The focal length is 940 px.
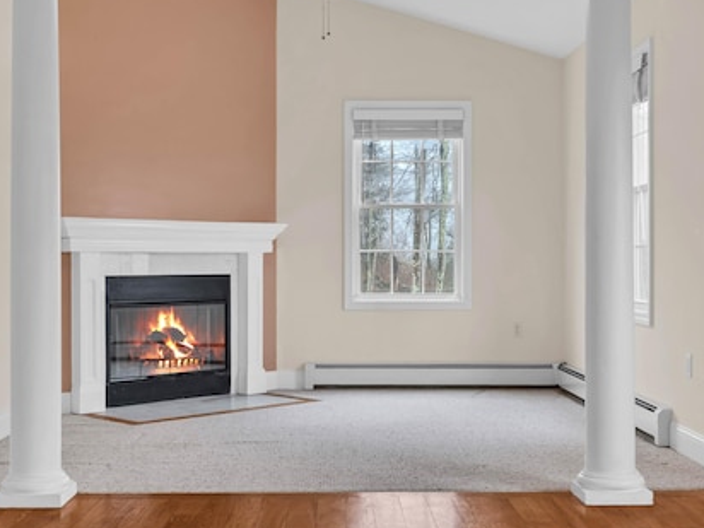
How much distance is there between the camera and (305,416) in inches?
249

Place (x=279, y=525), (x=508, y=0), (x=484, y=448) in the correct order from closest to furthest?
(x=279, y=525), (x=484, y=448), (x=508, y=0)

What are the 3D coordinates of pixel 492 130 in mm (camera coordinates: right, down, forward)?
(1170, -1108, 7813)

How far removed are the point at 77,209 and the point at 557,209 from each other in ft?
12.6

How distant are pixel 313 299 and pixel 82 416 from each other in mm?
2167

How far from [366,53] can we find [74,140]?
2.50m

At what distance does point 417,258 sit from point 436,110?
4.08 feet

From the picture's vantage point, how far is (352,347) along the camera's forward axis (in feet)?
25.4

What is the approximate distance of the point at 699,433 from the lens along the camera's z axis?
15.9 ft

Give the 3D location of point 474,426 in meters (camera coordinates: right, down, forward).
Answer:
(0.77, 1.03, 5.96)

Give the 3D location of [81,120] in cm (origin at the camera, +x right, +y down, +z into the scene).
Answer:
(-196, -104, 674)

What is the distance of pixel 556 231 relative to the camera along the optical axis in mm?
7851

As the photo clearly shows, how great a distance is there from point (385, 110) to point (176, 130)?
174 centimetres

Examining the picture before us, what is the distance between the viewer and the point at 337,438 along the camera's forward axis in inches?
219

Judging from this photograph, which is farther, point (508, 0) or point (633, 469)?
point (508, 0)

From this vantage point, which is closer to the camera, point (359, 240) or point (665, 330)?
point (665, 330)

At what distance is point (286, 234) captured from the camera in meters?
7.67

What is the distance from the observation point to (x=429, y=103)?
776cm

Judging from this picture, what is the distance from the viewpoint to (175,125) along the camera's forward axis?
7.13 meters

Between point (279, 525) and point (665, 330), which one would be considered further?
point (665, 330)

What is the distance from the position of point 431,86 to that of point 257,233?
1.91 meters

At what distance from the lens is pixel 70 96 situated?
6687 mm

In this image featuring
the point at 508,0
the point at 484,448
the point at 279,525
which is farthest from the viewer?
the point at 508,0
